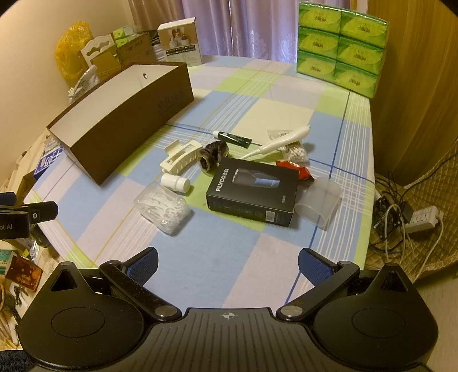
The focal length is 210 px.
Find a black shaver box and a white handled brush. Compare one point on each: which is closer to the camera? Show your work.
Black shaver box: pixel (252, 195), depth ≈ 28.7 cm
White handled brush: pixel (282, 140), depth ≈ 35.3 cm
Compare the depths: 28.7 < 35.3
Closer: black shaver box
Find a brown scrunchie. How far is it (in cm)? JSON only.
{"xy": [213, 154], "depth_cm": 36.6}
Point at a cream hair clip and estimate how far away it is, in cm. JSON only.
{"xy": [179, 157], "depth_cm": 36.5}
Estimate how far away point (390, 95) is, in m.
0.480
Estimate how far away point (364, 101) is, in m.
0.456
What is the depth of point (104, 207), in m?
0.352
